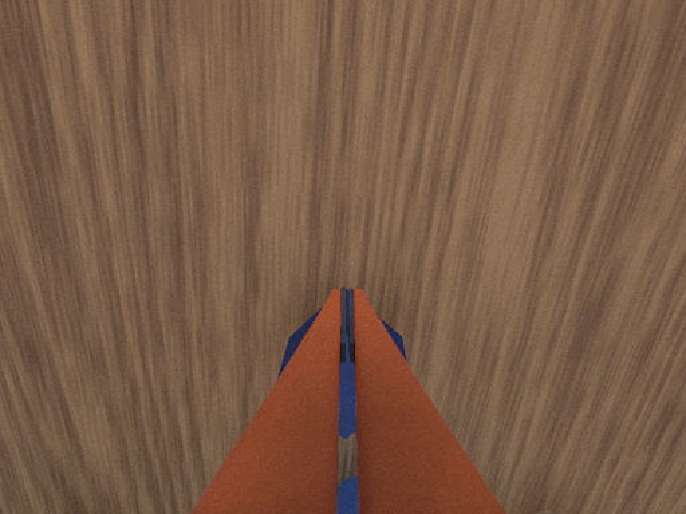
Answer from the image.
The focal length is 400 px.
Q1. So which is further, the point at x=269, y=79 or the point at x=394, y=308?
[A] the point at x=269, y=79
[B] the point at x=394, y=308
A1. [B] the point at x=394, y=308

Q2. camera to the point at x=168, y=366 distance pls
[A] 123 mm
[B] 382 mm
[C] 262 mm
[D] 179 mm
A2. [D] 179 mm

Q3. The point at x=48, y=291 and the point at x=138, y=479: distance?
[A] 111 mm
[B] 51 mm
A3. [A] 111 mm

